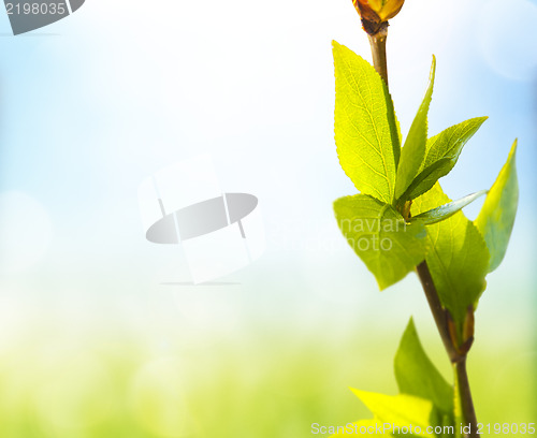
Taking its longest dimension, the green leaf at x=365, y=125 measures about 37 mm.
Judging from the image, the sunlit leaf at x=454, y=257 is about 34 mm long.
